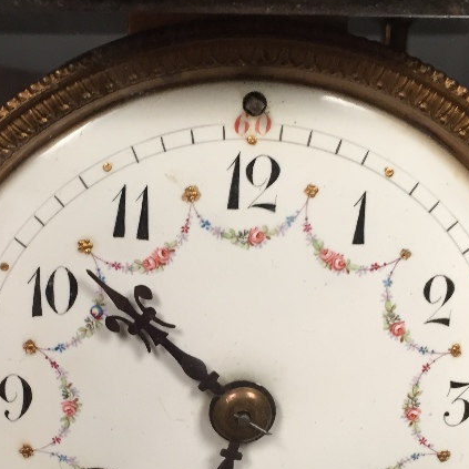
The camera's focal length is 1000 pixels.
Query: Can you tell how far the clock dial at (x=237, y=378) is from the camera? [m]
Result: 0.160m
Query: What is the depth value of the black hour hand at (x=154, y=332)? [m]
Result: 0.157m
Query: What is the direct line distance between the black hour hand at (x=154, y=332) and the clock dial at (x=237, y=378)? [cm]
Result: 1.6cm
